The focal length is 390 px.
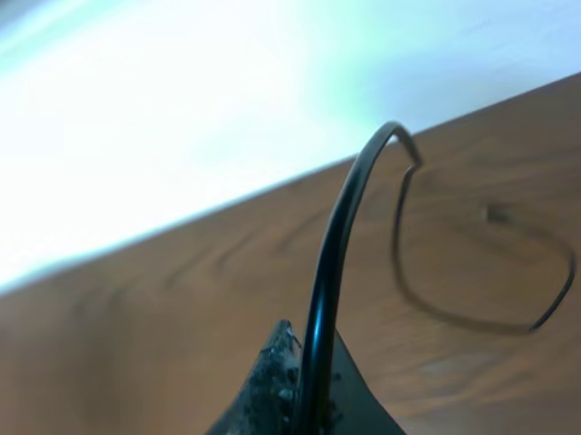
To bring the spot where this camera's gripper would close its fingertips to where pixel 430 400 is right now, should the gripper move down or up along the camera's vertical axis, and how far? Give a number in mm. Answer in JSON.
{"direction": "down", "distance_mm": 172}

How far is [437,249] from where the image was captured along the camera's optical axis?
49.4cm

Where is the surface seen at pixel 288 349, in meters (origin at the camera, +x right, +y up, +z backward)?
(0.000, -0.026, -0.077)

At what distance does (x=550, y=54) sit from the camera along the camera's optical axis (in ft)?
1.514

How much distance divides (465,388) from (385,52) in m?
0.378

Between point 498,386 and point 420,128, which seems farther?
point 420,128

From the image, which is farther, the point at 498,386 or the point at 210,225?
the point at 210,225

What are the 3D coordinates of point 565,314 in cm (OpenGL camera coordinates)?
(29.7, -10.5, -41.9)

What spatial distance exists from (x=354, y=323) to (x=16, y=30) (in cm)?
46.6

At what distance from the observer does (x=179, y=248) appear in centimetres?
64.7

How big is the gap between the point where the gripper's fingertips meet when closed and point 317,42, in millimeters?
371

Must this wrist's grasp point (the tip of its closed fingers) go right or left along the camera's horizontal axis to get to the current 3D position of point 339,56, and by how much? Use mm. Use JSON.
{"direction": "right", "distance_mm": 52}

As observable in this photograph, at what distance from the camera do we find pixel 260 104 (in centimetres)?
46.2

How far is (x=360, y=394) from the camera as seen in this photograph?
60mm

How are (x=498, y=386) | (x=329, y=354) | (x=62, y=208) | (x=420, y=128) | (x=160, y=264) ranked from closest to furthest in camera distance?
(x=329, y=354) → (x=498, y=386) → (x=420, y=128) → (x=62, y=208) → (x=160, y=264)

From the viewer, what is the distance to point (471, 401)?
16.66 inches

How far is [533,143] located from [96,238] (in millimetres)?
693

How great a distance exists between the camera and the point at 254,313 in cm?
55.6

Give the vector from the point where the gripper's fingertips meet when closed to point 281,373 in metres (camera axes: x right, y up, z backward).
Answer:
(-0.002, 0.008, 0.028)

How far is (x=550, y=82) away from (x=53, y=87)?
23.29 inches

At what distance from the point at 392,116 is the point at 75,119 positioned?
0.385 meters

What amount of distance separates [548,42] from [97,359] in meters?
0.766

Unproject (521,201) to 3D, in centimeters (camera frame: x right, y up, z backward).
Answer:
(28.3, 2.0, -47.7)

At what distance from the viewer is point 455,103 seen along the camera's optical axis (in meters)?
0.514

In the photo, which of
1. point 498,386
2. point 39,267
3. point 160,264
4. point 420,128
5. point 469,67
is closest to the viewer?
point 498,386

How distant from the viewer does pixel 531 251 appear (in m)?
0.453

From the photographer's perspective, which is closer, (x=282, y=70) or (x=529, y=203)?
(x=282, y=70)
